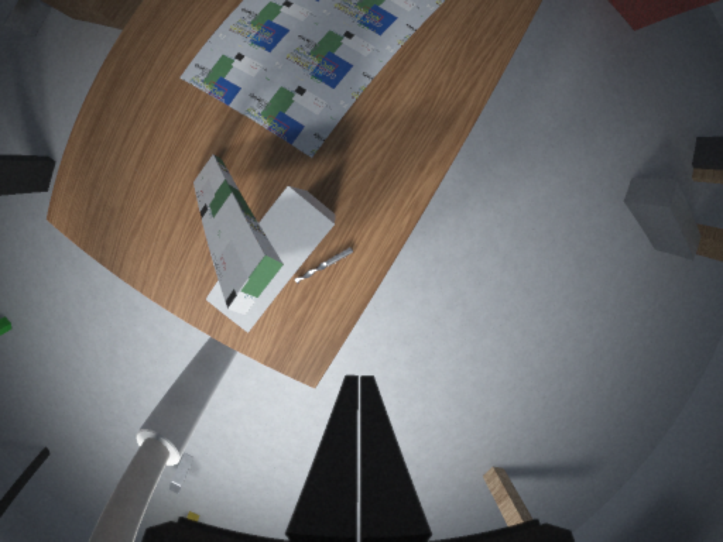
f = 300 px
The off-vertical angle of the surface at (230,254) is 38°.
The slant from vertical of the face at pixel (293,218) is 90°.
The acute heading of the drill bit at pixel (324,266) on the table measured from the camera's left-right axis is 29°.
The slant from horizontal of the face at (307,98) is 0°.
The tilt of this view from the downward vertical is 15°.
